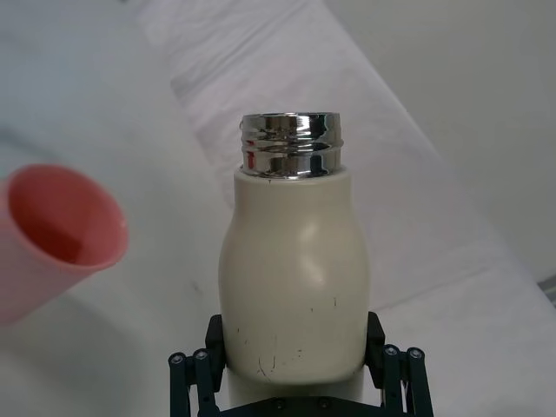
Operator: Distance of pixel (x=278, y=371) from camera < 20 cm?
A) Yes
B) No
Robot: A
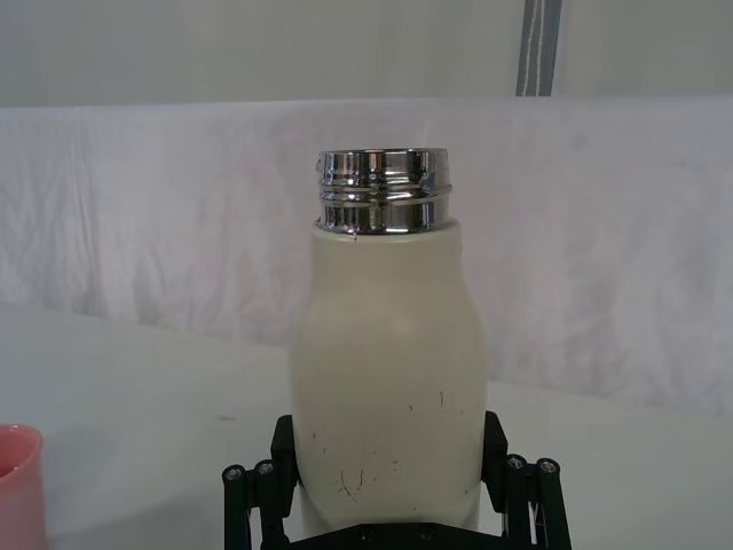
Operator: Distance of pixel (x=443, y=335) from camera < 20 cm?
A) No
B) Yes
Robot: B
